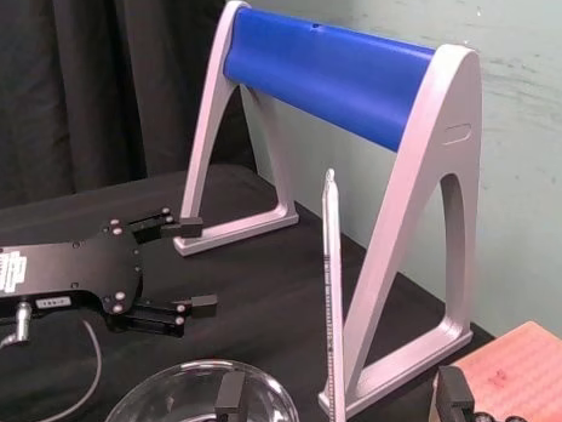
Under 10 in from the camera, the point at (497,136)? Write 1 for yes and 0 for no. 0
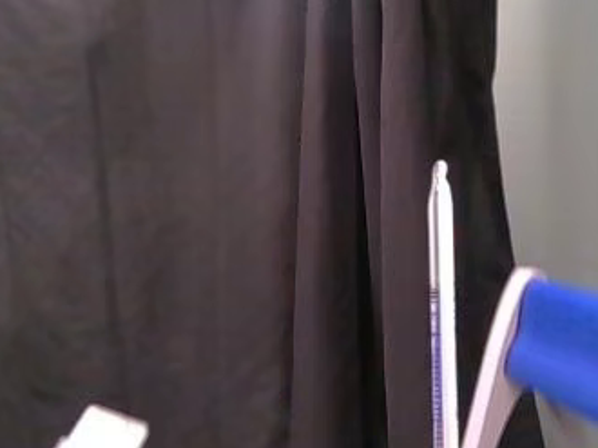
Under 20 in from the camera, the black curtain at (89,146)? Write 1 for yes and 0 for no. 0
